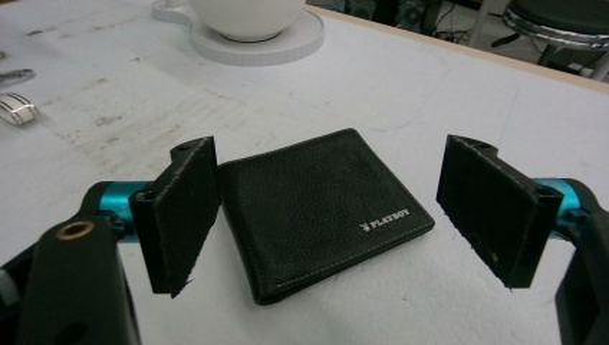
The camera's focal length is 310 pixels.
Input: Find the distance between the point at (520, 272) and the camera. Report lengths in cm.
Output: It's roughly 7.9 centimetres from the lens.
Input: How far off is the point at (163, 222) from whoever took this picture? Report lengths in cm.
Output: The camera is 7.1 centimetres from the point at (163, 222).
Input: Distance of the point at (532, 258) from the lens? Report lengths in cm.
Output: Its depth is about 7.8 centimetres.
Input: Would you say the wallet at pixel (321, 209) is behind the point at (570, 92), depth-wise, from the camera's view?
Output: No.
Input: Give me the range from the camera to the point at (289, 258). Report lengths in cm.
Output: Maybe 16.4 centimetres.
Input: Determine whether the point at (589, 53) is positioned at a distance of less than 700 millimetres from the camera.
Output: No.
